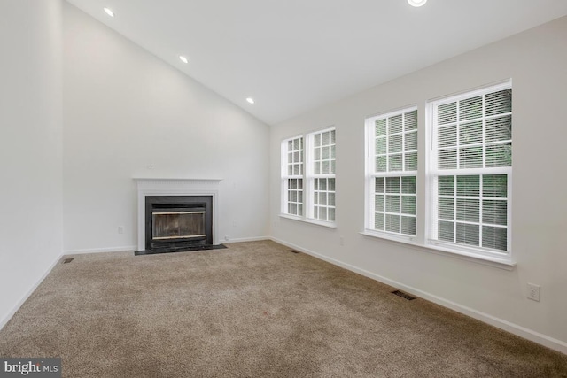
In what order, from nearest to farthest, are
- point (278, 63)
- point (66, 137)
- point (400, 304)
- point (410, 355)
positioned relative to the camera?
point (410, 355) → point (400, 304) → point (278, 63) → point (66, 137)

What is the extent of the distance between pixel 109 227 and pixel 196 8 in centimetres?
387

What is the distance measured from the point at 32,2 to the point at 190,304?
147 inches

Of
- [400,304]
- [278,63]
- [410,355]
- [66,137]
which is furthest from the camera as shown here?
[66,137]

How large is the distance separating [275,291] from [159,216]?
3.21 meters

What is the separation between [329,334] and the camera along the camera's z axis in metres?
2.44

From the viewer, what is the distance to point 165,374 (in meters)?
1.90

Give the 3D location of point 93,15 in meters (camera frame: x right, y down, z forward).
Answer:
(-3.18, -2.91, 5.14)

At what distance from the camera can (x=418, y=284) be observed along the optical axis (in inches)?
129

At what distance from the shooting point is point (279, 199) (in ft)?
20.5

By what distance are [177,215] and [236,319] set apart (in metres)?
3.55

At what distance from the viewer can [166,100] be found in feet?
19.0

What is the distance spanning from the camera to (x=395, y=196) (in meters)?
3.67

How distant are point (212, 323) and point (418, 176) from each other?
251 cm

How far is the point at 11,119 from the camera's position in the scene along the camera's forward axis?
278 centimetres

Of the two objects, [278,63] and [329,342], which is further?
[278,63]

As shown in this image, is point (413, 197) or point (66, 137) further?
point (66, 137)

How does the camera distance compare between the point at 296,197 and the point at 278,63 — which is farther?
the point at 296,197

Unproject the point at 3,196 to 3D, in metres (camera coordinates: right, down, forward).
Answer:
(-2.36, 0.07, 2.58)

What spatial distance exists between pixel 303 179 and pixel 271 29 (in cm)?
257

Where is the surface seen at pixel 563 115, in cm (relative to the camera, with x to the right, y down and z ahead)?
(201, -53, 221)

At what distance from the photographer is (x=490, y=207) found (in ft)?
8.99

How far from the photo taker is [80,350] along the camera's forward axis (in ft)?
7.13
